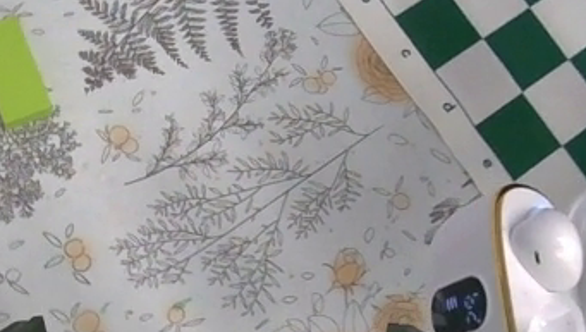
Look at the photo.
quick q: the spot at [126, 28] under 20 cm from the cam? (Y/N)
N

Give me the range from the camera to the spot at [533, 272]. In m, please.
0.16 m or so.

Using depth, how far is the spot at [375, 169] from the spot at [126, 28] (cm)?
Roughly 15 cm.

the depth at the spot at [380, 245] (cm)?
Its depth is about 39 cm.

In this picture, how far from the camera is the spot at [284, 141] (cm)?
Roughly 39 cm.

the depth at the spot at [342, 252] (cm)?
38 cm, roughly.

